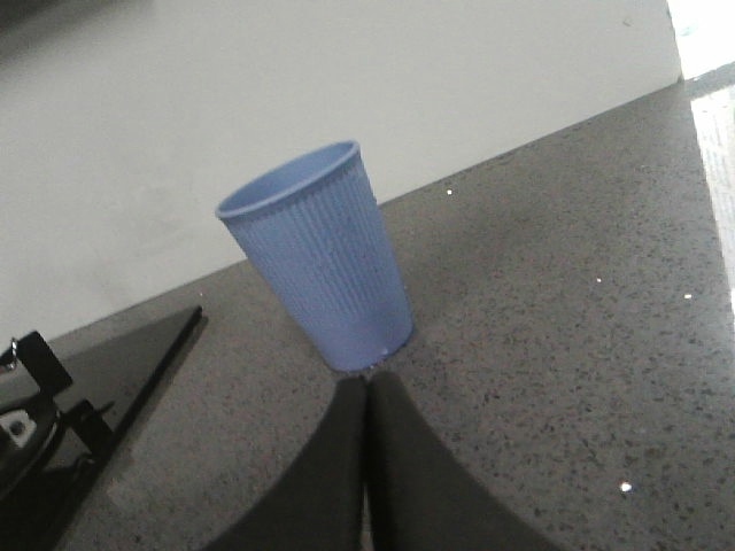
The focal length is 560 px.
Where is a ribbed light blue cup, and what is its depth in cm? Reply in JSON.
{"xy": [304, 220], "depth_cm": 26.1}
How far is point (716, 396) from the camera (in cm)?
19.6
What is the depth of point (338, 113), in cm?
53.0
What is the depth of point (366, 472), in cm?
9.2
